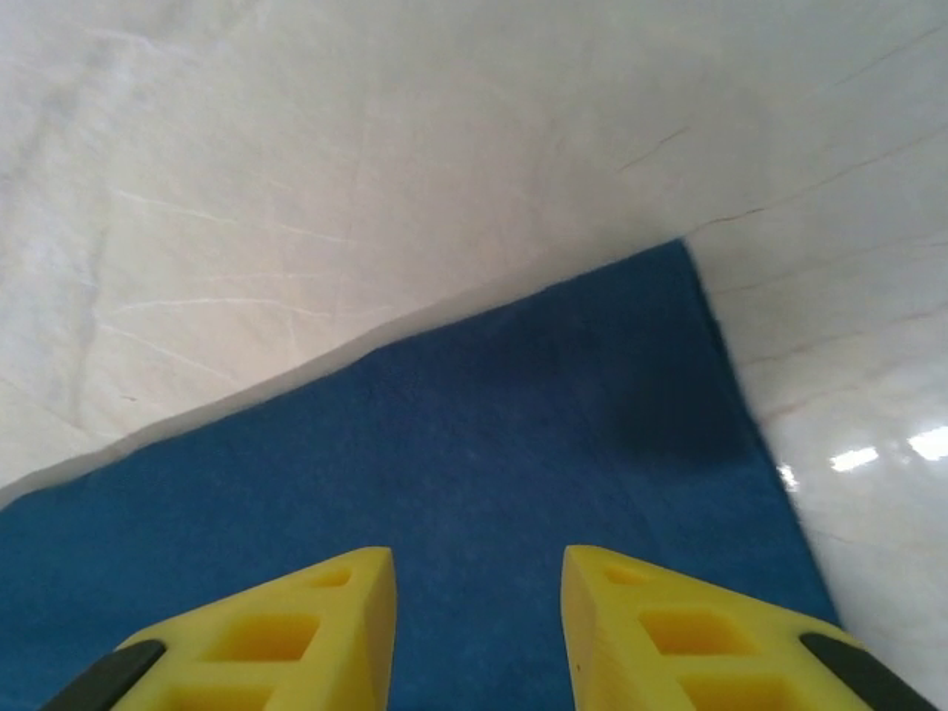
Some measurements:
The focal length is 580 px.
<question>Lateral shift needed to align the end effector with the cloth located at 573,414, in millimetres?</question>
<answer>right 21 mm</answer>
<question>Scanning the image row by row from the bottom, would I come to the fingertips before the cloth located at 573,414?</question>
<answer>yes</answer>
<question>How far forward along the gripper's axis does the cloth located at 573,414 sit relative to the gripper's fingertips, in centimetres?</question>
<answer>around 3.7 cm</answer>
